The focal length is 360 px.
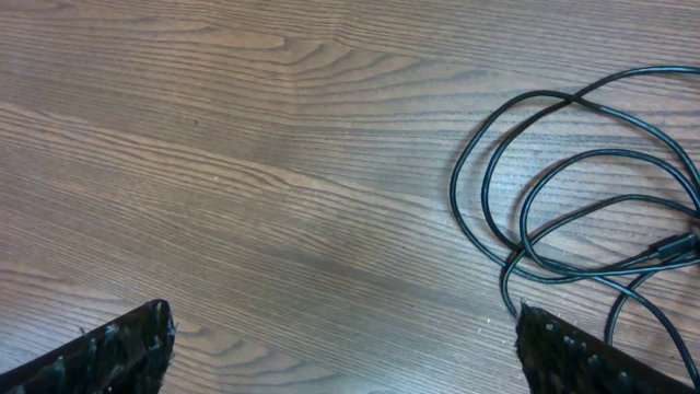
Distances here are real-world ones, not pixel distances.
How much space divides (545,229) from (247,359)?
0.280m

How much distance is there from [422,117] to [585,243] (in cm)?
16.4

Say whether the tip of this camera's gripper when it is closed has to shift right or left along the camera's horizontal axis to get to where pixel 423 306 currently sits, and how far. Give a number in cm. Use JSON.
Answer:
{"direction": "right", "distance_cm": 6.2}

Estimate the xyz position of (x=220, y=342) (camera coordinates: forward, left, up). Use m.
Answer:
(0.328, 0.121, -0.134)

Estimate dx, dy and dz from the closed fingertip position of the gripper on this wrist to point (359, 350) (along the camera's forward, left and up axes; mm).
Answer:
(209, -8, -98)

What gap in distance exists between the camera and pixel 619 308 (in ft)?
0.881

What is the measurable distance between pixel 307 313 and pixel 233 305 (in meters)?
0.072

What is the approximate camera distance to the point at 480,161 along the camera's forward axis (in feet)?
0.971

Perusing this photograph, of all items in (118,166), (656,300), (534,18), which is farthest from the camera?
(118,166)

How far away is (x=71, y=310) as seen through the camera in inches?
14.17

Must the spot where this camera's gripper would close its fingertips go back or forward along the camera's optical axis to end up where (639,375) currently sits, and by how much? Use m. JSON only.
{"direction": "back", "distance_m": 0.035}

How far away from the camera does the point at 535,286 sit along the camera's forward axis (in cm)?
28.2

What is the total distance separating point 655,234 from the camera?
26.9cm

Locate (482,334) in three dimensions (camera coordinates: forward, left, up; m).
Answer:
(0.287, -0.107, -0.111)

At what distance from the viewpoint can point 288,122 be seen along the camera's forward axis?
33.0 cm

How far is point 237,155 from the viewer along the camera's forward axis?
337mm

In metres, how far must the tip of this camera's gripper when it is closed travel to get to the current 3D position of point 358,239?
0.215

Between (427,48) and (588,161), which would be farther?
(427,48)

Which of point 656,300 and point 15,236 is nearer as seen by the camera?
point 656,300

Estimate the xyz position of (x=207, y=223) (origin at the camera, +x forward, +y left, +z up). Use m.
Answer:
(0.338, 0.137, -0.025)

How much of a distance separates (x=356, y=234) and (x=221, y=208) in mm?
131

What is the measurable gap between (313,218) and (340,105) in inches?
4.11

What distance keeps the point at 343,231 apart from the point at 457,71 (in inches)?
6.66

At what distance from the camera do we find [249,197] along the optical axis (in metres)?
0.332

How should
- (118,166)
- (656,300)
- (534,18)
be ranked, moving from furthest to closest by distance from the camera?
(118,166), (534,18), (656,300)

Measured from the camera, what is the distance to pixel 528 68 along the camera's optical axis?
0.294m

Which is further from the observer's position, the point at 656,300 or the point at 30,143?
the point at 30,143
